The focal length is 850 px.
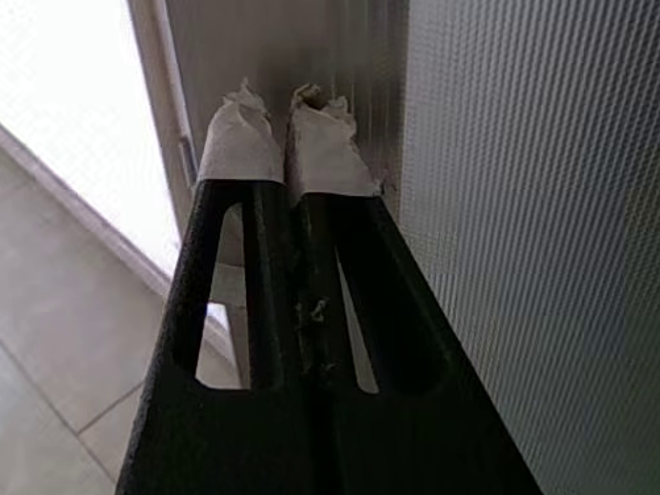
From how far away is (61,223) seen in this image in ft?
6.039

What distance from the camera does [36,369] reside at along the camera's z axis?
5.314 ft

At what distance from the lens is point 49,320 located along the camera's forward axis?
5.533ft

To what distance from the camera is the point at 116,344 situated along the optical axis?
5.384ft

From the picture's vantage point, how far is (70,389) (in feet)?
5.206

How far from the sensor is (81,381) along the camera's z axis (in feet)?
5.243

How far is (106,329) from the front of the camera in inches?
65.48
